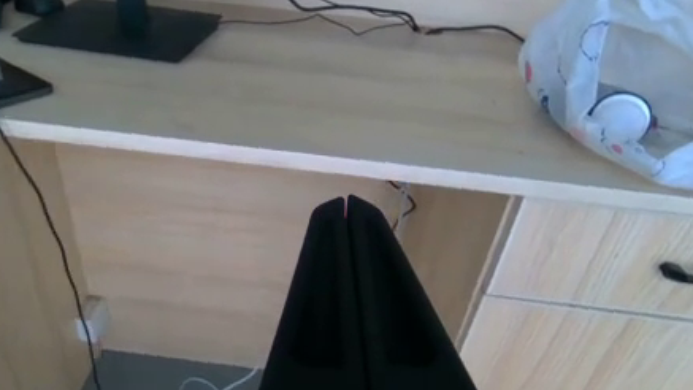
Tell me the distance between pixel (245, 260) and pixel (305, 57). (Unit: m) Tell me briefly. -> approx 0.647m
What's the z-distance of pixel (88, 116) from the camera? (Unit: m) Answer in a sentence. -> It's 0.463m away.
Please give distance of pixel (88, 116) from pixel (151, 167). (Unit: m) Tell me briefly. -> 0.635m
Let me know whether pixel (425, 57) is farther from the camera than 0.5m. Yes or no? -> Yes.
